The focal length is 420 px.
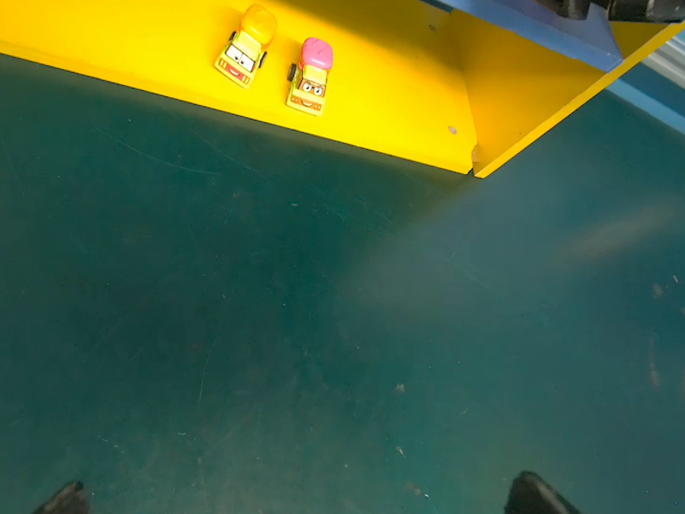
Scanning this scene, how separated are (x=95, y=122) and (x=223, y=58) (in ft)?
0.32

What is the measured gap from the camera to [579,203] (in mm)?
490

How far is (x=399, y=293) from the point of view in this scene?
12.99 inches

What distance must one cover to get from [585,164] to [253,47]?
0.42m

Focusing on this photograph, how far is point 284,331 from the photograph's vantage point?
0.902ft

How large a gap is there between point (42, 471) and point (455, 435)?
0.26 metres

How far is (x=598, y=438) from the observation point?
0.38 metres

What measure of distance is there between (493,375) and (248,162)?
0.811 feet

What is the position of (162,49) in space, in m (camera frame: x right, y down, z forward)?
(-0.132, -0.141, 0.288)

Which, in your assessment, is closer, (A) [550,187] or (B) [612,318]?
(B) [612,318]

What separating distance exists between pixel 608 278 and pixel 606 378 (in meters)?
0.11

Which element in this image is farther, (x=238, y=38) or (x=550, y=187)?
(x=550, y=187)

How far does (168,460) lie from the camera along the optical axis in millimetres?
218

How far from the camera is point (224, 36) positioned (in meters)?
0.32

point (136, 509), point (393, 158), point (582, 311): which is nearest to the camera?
point (136, 509)

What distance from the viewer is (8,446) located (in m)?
0.19

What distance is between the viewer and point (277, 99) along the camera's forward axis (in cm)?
32.2

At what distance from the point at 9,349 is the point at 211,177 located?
153 mm

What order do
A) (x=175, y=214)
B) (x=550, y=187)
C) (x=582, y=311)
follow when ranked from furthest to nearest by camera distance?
(x=550, y=187) > (x=582, y=311) > (x=175, y=214)

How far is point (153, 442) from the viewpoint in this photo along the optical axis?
8.55 inches

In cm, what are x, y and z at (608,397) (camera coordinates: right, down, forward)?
(23.4, 11.7, 40.2)

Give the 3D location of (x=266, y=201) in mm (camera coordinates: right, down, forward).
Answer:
(-58, -38, 301)

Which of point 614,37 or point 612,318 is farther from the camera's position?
point 612,318
